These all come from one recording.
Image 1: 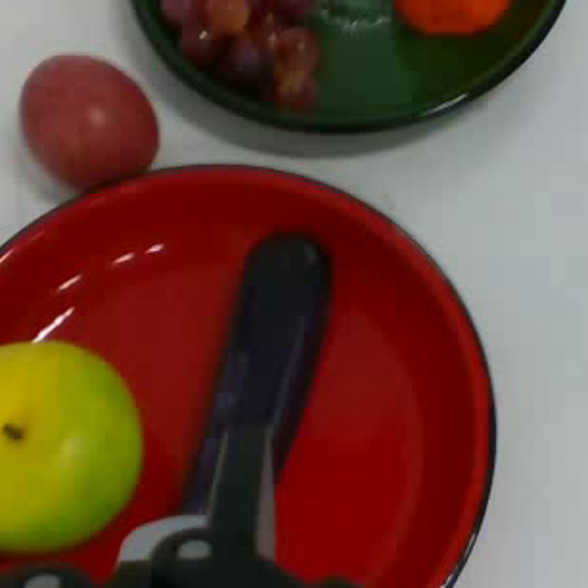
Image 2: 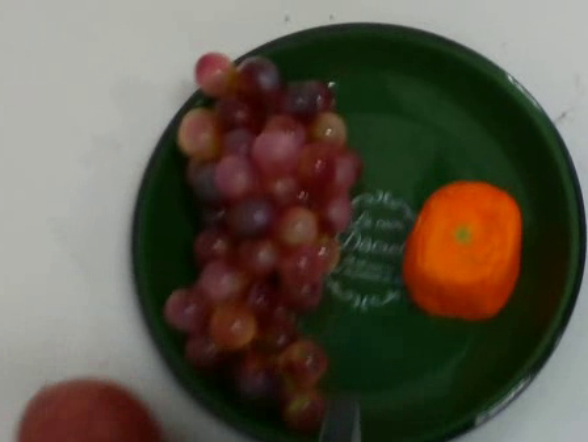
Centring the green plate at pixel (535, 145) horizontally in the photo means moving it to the left.
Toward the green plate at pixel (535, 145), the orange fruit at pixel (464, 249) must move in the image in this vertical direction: up.
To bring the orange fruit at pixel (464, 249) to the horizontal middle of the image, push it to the left.
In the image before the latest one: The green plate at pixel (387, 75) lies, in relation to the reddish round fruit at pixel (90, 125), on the right side of it in the image.
